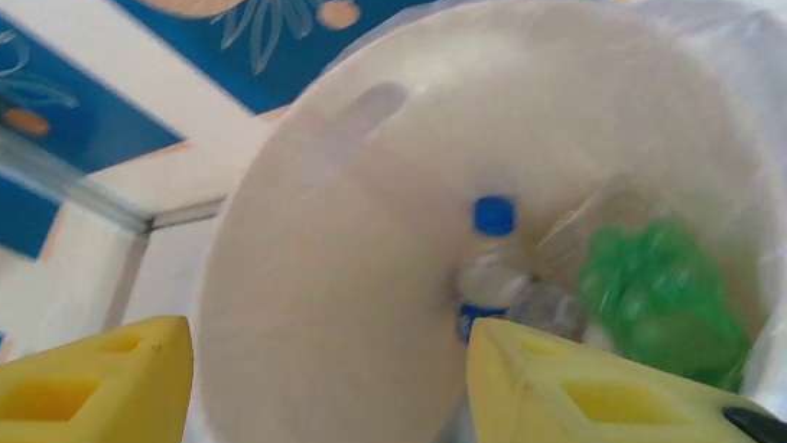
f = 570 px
Input: If the green bottle at (663, 302) slid straight toward the gripper, which way would it move across this image, right or left?
Output: left
Input: If the camera pans steadily, which direction, left or right, makes the green bottle at (663, 302) drop out of view soonest?
Output: left
